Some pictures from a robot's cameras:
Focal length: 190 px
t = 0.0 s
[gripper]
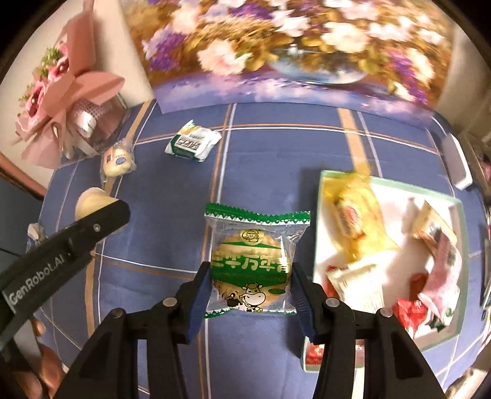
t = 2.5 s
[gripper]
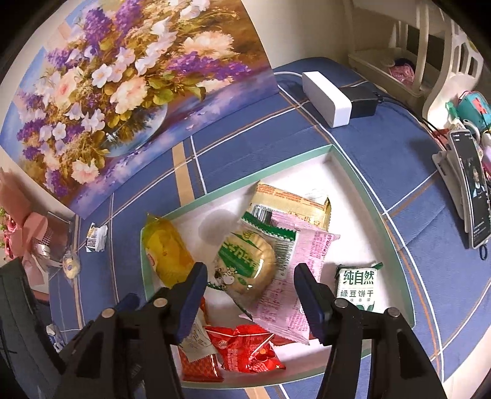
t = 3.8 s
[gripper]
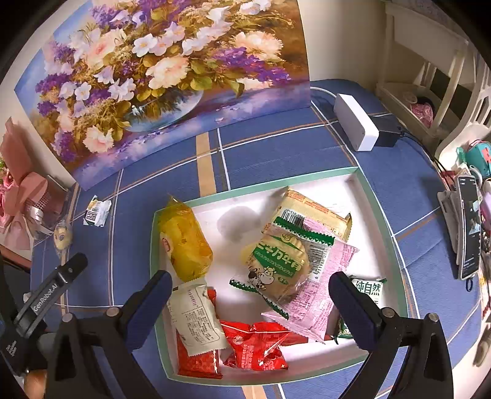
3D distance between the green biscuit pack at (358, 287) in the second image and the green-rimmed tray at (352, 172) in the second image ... 123 mm
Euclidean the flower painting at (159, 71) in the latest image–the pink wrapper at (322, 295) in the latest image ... 380 mm
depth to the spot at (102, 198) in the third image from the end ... 115 mm
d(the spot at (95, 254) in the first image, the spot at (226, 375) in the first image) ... 285 mm
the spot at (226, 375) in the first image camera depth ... 171 mm
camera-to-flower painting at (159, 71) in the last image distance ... 218 mm
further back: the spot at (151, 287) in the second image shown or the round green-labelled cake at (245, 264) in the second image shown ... the spot at (151, 287) in the second image shown
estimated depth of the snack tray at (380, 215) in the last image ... 189 mm
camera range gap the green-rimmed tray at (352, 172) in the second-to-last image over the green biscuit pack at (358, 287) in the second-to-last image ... 38 mm
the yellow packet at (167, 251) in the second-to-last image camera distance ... 202 mm
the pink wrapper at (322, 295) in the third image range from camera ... 139 mm
